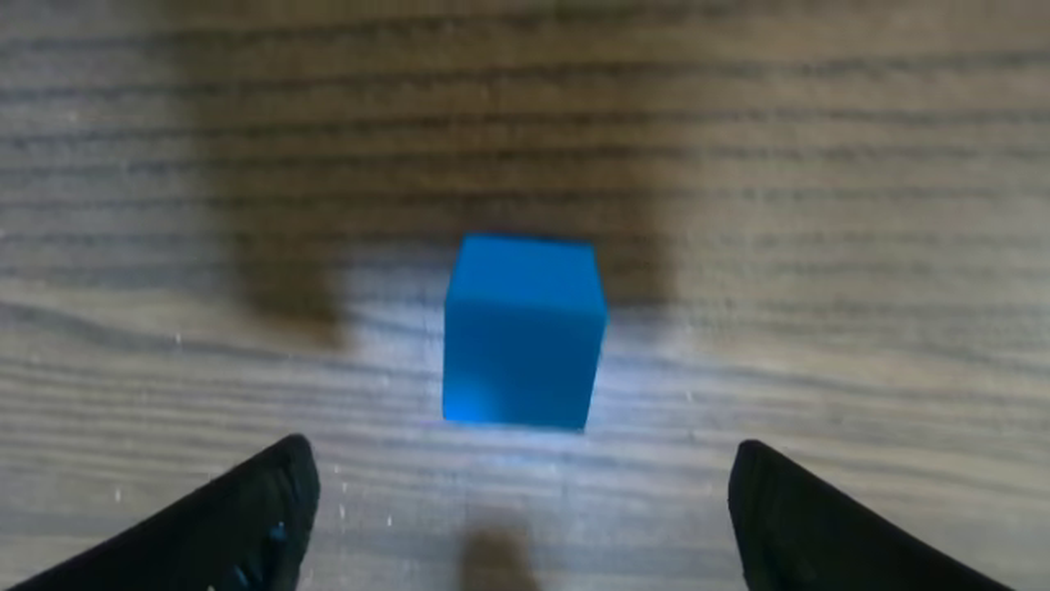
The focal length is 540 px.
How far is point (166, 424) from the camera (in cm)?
13.2
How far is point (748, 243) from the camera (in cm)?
11.0
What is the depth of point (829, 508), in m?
0.065
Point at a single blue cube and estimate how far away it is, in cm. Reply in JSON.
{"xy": [525, 353], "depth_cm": 9.1}
